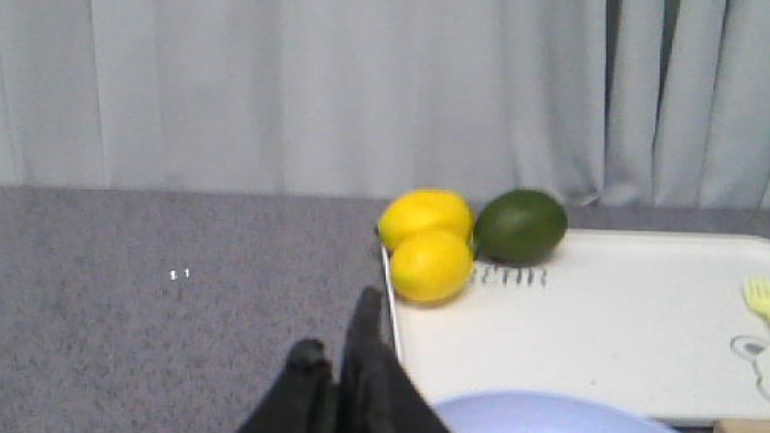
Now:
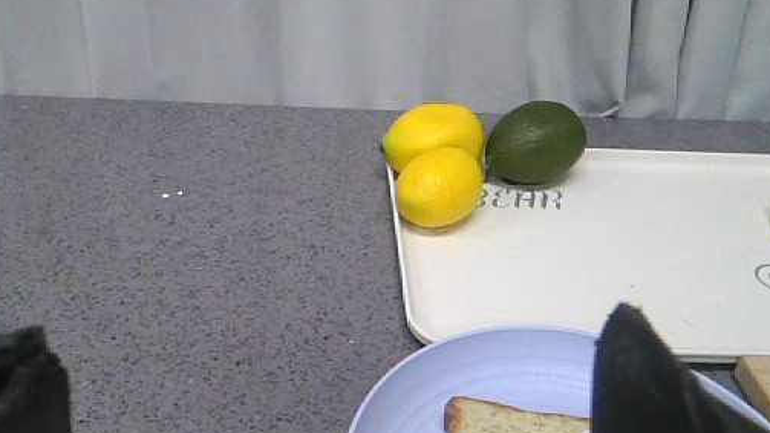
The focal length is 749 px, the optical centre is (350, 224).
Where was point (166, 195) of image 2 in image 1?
[173, 273]
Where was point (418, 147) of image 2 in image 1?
[411, 229]
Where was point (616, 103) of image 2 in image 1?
[595, 191]
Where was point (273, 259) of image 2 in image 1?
[274, 332]
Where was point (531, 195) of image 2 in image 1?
[518, 272]
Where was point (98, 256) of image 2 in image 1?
[109, 330]
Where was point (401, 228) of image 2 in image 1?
[396, 303]
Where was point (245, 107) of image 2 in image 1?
[248, 196]
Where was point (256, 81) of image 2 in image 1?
[259, 172]
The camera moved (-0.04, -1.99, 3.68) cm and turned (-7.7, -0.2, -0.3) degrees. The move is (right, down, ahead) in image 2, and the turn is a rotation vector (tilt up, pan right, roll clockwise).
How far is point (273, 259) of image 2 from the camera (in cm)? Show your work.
Match in image 1: (274, 332)
Lens distortion: small
With the camera's turn undone = (274, 332) rotated by (7.7, 0.2, 0.3) degrees = (277, 230)
Disparity in y = 230 - 259 = -29 px
Pixels from centre = 230 - 224 = 6 px
Depth = (focal length × move down - pixels from centre × move ahead) / disparity = (749 × (-1.99) - 6 × 3.68) / (-29) = (-1490.51 - 22.08) / (-29) = -1512.59 / (-29) = 52.2 cm
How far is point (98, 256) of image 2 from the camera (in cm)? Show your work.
Match in image 1: (109, 330)
Lens distortion: small
With the camera's turn undone = (109, 330) rotated by (7.7, 0.2, 0.3) degrees = (114, 227)
Disparity in y = 227 - 256 = -29 px
Pixels from centre = 227 - 224 = 3 px
Depth = (focal length × move down - pixels from centre × move ahead) / disparity = (749 × (-1.99) - 3 × 3.68) / (-29) = (-1490.51 - 11.04) / (-29) = -1501.55 / (-29) = 51.8 cm
